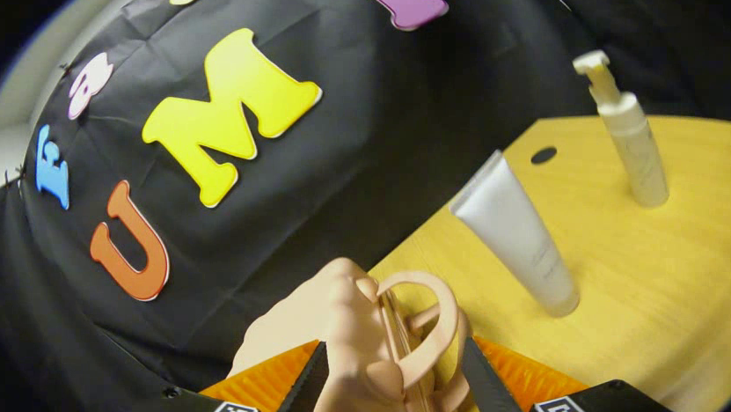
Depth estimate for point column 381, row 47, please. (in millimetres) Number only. 447
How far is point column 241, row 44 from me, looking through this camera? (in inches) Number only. 17.1
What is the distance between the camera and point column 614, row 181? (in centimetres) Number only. 25.9
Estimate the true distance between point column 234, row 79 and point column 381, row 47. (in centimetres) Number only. 28.7
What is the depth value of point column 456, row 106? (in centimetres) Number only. 47.7
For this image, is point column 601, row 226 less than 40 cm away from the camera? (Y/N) Y
